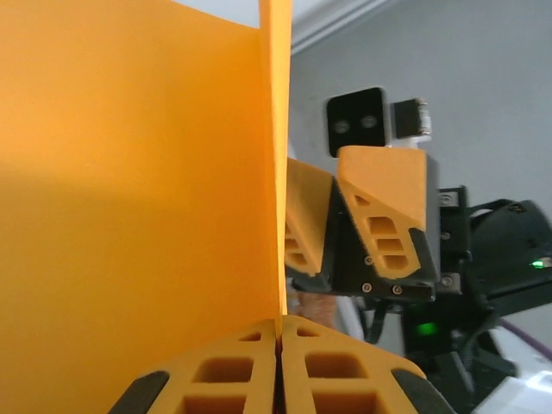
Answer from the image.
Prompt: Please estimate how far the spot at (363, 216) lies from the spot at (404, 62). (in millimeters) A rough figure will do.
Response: 667 millimetres.

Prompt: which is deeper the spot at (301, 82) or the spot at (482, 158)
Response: The spot at (301, 82).

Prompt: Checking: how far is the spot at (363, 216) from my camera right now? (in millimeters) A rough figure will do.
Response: 131 millimetres.

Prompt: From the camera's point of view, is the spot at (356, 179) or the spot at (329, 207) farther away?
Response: The spot at (329, 207).

